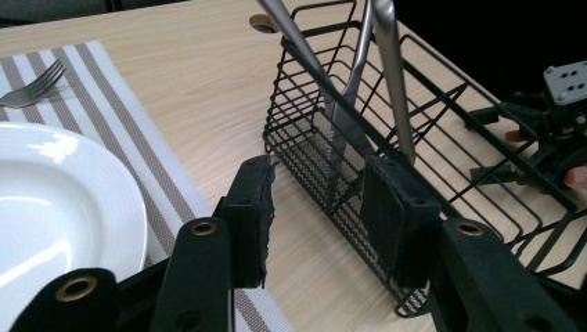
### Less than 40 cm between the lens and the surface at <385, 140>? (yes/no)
Yes.

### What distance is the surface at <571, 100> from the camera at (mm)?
The camera is 272 mm from the surface at <571, 100>.

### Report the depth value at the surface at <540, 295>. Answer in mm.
Its depth is about 51 mm.

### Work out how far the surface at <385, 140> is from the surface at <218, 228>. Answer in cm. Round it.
Around 13 cm.

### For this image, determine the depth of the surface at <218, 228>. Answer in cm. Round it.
Close to 7 cm.

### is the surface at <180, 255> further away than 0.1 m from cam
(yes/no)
No.

